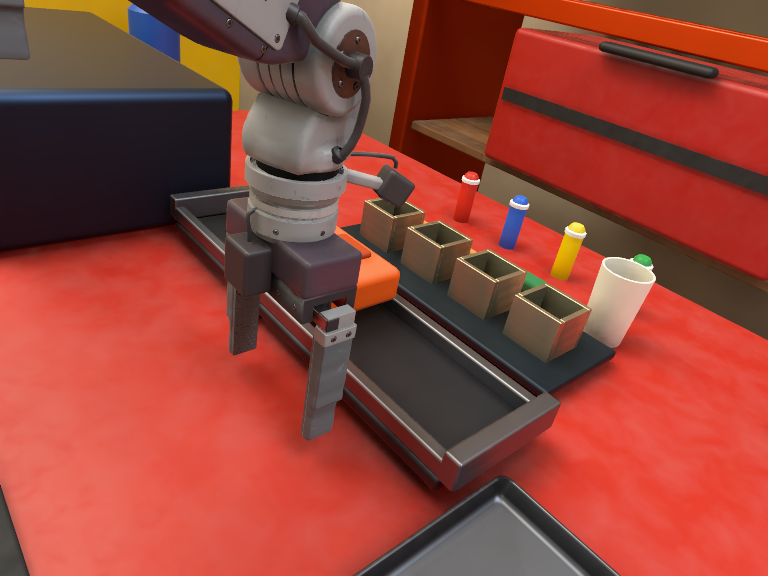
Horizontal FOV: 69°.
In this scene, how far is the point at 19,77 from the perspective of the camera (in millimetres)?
596

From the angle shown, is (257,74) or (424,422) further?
(424,422)

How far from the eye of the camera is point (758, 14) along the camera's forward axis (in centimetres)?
151.6

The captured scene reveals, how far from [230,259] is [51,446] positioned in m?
0.20

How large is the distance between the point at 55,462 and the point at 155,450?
2.67 inches

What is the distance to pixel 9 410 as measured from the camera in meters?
0.44

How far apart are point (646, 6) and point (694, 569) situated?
1788 mm

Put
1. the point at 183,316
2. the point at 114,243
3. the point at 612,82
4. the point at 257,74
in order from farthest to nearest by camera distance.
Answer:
the point at 612,82
the point at 114,243
the point at 183,316
the point at 257,74

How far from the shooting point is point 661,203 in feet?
3.80

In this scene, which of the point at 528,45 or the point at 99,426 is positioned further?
the point at 528,45

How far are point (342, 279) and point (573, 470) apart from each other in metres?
0.28

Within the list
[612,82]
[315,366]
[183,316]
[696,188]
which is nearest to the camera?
[315,366]

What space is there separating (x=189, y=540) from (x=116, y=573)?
0.05 metres

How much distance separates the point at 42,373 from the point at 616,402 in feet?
1.80

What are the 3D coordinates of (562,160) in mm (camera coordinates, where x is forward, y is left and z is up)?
(1307, -419, 299)

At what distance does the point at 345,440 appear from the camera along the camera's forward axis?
1.552ft

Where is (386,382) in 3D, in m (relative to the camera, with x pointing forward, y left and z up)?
(0.506, -0.002, -0.086)

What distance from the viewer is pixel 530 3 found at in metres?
1.28

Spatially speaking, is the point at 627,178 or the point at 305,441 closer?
the point at 305,441

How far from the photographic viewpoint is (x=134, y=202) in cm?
68.7

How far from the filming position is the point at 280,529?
39.2 cm

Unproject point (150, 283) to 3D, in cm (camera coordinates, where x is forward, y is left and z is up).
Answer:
(62.5, 26.2, 0.5)

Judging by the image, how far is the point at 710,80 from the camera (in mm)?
1044
